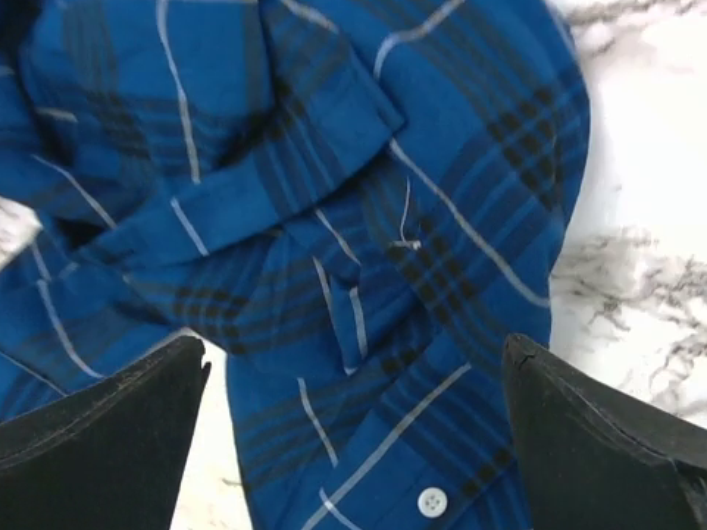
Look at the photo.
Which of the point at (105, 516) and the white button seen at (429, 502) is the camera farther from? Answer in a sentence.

The white button seen at (429, 502) is further away.

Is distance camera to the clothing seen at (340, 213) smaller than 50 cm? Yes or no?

Yes.

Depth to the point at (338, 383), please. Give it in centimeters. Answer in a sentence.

The depth is 26.5 cm.

